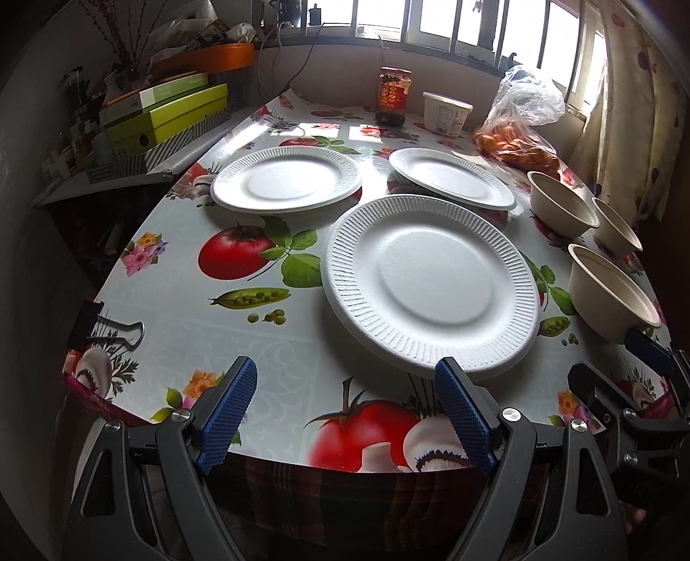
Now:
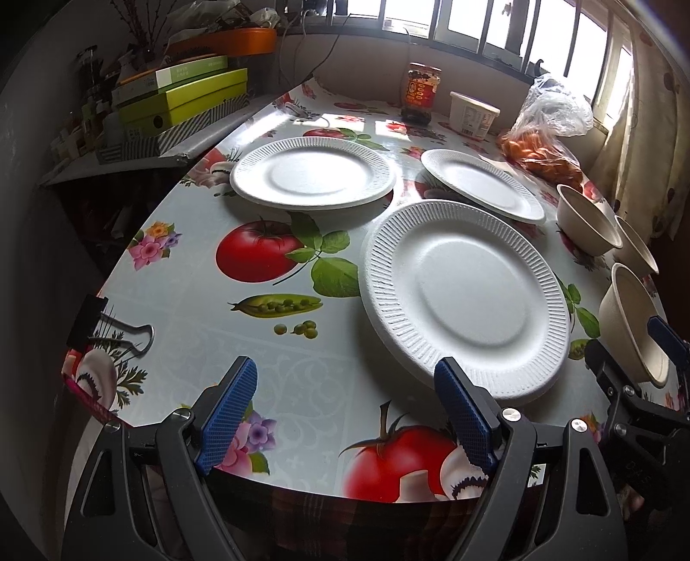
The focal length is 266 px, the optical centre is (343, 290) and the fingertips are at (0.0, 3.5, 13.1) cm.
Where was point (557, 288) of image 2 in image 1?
[525, 268]
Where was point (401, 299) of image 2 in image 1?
[362, 285]
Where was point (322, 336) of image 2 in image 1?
[290, 322]
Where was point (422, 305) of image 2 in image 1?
[383, 290]
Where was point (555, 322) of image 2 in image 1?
[523, 300]
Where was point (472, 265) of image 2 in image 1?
[436, 252]
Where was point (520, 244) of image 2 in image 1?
[485, 229]
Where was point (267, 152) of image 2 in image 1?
[244, 164]
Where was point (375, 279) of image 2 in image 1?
[335, 268]
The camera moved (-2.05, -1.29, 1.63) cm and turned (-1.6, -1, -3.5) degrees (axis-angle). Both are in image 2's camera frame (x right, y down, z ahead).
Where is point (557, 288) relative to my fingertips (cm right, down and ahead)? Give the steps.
Same point in image 1: (525, 268)
Lens distortion: too large to triangulate
Estimated depth ~ 17.1 cm
Right of the camera ~ 18.2 cm
Down from the camera ~ -0.1 cm
Offset = (right, down, depth) - fingertips = (18.2, -0.1, 17.1) - (0.0, 3.5, 13.1) = (18.2, -3.6, 4.0) cm
Between the fingers? no
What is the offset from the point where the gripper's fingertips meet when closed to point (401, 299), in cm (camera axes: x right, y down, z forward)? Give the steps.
Same point in image 1: (362, 285)
Lens distortion: small
With the camera's turn undone = (362, 285) rotated by (1.6, 1, 3.5) degrees = (367, 279)
Parallax in x = 367 - 401 = -34 px
Pixels from centre = 367 - 343 = 24 px
Depth = (focal length * move right - pixels from centre * move ahead) / parallax = (266 * (-2.05) - 24 * 1.63) / (-34) = (-545.3 - 39.12) / (-34) = -584.42 / (-34) = 17.2 cm
Right of the camera ~ 3.9 cm
Down from the camera ~ 0.6 cm
Offset = (right, down, depth) - fingertips = (3.9, 0.6, 17.2) - (0.0, 3.5, 13.1) = (3.9, -2.9, 4.1) cm
Between the fingers? no
